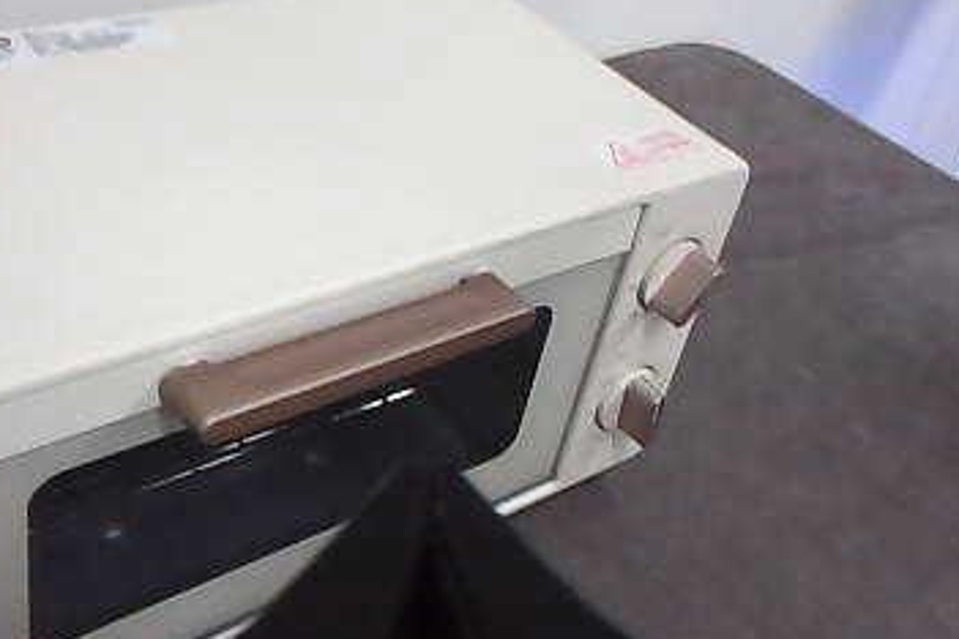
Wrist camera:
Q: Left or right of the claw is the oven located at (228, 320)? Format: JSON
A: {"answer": "left"}
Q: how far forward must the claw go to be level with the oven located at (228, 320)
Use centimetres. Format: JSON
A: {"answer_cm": 25.3}
